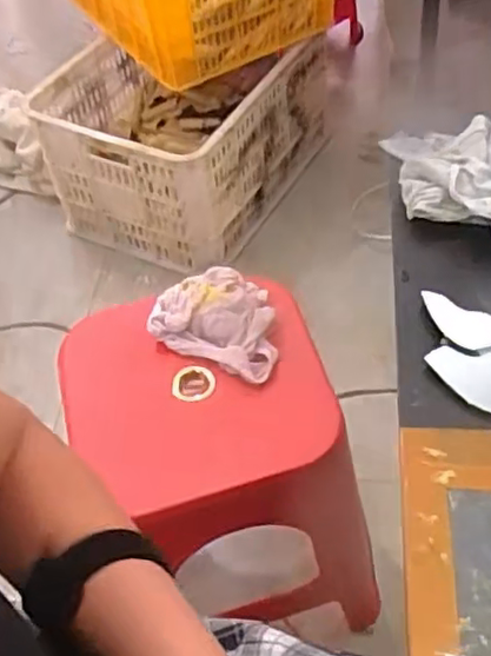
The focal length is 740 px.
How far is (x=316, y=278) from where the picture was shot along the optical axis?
61.86 inches

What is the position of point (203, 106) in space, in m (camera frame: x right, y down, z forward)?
(-0.095, -0.503, 1.705)

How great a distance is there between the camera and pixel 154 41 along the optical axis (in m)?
1.457

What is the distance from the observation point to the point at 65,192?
1.622 metres

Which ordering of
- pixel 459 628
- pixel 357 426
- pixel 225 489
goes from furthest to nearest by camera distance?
pixel 357 426, pixel 225 489, pixel 459 628

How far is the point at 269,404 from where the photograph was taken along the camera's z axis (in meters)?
0.821

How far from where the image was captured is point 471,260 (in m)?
0.560

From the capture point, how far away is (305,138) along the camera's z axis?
1729 millimetres

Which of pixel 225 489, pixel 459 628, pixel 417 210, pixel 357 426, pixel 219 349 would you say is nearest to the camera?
pixel 459 628

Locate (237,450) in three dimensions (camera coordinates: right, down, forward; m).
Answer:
(-0.008, 0.130, 0.786)

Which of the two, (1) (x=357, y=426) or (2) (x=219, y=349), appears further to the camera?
(1) (x=357, y=426)

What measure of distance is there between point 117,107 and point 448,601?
5.326 feet

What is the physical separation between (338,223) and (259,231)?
17.8 cm

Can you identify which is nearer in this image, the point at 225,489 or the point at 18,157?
the point at 225,489

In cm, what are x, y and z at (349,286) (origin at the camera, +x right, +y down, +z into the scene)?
(21.8, -8.6, 154.8)

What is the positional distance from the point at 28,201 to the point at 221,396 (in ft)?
3.573

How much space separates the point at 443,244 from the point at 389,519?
76.6 centimetres

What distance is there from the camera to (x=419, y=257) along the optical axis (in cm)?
57.3

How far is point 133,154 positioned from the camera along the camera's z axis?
4.532ft

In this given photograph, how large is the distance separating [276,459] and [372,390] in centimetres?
65.4

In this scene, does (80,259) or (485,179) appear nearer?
(485,179)

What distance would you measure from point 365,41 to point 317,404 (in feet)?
5.194

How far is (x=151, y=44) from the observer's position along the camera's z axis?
1.487 m
